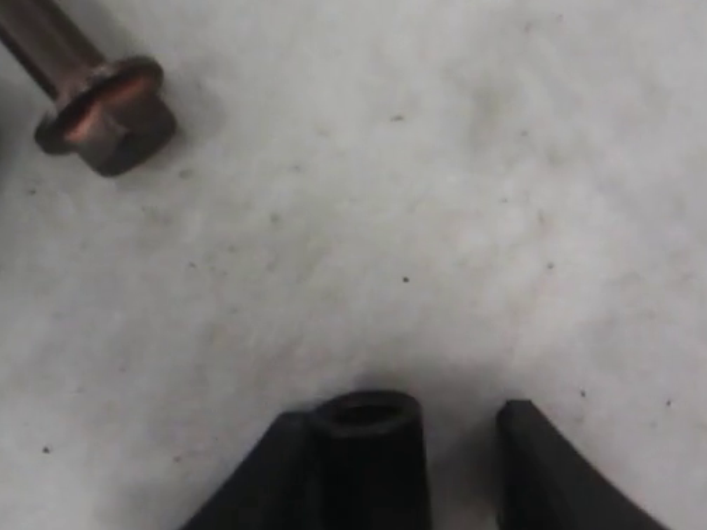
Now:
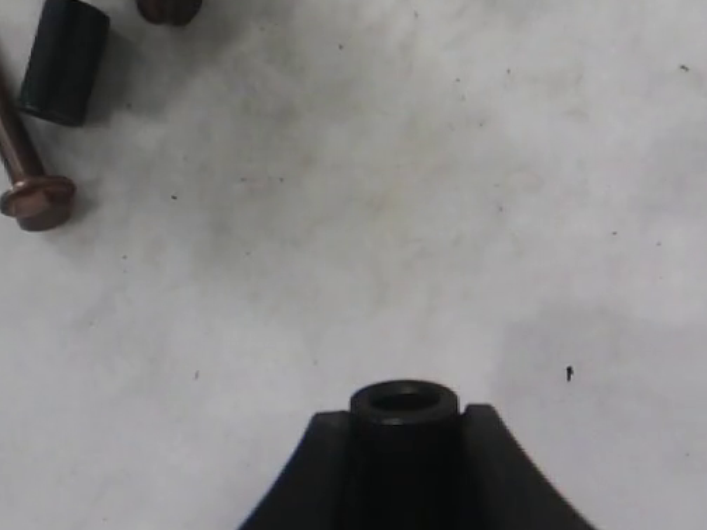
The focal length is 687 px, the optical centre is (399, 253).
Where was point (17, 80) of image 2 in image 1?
out of view
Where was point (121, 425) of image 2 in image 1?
out of view
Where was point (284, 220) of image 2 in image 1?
out of view
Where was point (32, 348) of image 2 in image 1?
out of view
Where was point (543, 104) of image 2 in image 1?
[679, 478]
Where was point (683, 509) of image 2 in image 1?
out of view
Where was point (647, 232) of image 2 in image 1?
out of view
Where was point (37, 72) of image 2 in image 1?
out of view
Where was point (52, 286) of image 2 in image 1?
out of view
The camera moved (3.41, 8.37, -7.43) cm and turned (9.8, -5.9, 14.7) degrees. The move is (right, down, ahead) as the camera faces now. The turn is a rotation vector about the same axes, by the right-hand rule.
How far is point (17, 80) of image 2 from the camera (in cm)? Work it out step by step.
In image 1: out of view, so can't triangulate
Depth ≈ 19.0 cm
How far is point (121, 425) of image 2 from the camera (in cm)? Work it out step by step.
In image 1: out of view, so can't triangulate
Depth ≈ 19.1 cm
